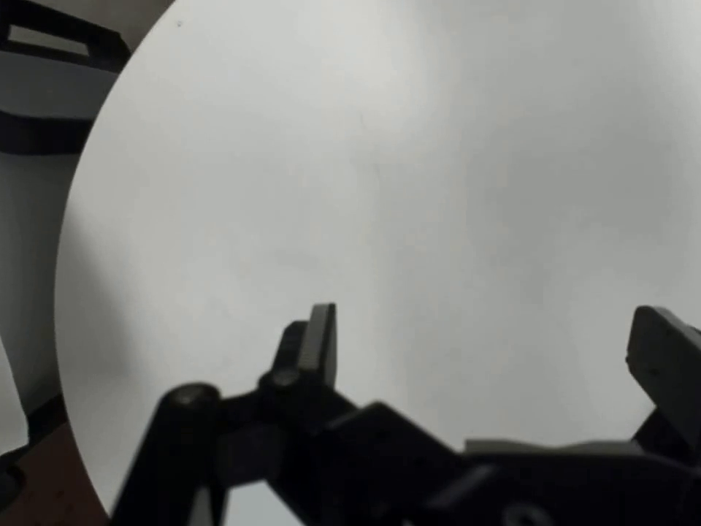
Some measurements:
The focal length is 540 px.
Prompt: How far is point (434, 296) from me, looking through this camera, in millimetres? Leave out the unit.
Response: 491

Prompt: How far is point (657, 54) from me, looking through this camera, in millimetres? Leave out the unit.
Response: 414

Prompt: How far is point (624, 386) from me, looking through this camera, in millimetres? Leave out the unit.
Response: 478

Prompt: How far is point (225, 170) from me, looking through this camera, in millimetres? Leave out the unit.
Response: 498

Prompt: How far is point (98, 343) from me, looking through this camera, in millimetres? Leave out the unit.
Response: 560

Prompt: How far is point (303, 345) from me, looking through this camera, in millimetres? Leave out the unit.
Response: 132

